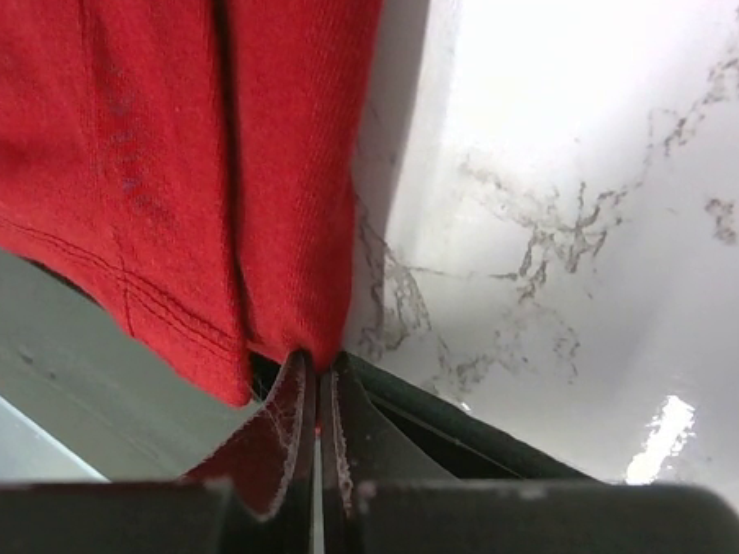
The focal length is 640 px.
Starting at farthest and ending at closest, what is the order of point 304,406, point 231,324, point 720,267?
point 231,324
point 304,406
point 720,267

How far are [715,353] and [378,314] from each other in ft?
0.193

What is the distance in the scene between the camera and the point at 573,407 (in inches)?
4.46

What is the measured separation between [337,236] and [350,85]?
0.028 m

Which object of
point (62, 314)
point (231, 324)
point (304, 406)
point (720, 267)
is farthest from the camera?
point (62, 314)

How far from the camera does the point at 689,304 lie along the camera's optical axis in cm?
9.1

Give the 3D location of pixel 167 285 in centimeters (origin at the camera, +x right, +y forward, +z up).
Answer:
(-4.6, 14.4, -0.2)

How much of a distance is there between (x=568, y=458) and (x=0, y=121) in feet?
0.482

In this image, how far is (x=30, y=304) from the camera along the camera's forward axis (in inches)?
8.74

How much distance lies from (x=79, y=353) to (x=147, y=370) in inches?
1.56

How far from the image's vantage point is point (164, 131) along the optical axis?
0.118m

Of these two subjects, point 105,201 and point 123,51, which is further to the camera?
point 105,201

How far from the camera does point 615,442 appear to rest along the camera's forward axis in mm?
112

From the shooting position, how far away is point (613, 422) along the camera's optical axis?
110mm

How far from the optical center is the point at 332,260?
0.380 feet

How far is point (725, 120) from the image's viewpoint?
0.251 ft

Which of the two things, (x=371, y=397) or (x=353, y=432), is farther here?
(x=371, y=397)

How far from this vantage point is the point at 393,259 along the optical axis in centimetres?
11.8

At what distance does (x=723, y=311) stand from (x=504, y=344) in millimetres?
35

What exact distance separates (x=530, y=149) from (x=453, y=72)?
0.61 inches

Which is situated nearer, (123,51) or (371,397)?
(123,51)

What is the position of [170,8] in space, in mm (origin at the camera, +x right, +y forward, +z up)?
(-32, 100, 43)

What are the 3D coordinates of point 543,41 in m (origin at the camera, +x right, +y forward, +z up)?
(0.022, 0.083, 0.030)
